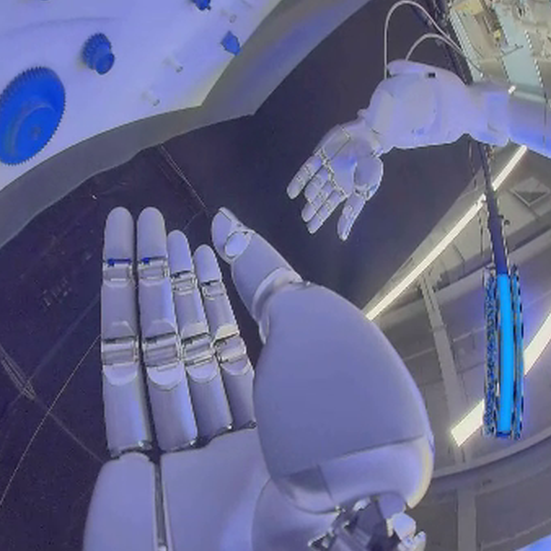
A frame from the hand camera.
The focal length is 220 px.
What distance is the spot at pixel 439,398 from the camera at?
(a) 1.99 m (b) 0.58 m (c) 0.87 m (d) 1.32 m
a
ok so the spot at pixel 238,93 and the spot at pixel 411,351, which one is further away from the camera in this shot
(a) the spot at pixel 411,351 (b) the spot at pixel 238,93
a
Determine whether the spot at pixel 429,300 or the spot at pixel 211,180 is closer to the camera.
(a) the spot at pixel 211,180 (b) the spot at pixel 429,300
a
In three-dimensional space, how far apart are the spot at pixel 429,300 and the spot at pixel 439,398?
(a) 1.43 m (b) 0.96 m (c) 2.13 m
b
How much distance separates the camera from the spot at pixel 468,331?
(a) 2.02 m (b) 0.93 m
a
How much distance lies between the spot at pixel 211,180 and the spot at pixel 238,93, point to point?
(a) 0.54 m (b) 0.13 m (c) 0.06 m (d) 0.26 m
a
